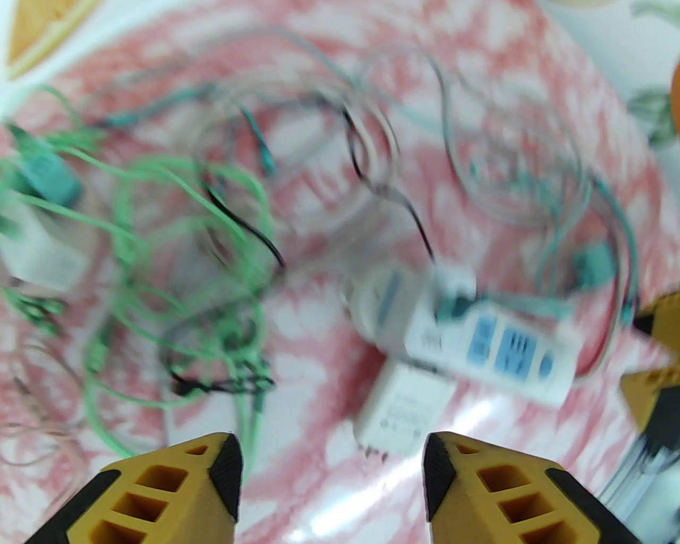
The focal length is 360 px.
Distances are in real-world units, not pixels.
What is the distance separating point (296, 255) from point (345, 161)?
0.269 feet

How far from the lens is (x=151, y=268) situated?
8.94 inches

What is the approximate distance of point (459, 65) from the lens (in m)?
0.305

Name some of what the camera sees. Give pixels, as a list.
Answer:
- cables (123,244)

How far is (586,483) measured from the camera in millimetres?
245

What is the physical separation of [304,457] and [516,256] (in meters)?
0.228

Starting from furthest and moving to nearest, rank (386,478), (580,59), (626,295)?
1. (580,59)
2. (626,295)
3. (386,478)

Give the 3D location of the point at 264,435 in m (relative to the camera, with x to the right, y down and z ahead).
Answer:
(-0.043, 0.107, 0.218)

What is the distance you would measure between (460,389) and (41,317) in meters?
0.325

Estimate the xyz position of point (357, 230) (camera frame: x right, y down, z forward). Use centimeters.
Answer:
(1.9, -3.1, 25.3)

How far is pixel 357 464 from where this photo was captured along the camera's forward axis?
0.223 metres

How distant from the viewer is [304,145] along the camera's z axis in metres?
0.260

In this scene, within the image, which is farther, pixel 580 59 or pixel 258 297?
pixel 580 59

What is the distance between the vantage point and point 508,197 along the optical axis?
0.281m

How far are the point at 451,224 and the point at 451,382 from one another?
12.3 cm

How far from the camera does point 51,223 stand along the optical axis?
160mm

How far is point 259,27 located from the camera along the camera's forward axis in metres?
0.279

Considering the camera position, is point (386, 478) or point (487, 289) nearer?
point (386, 478)
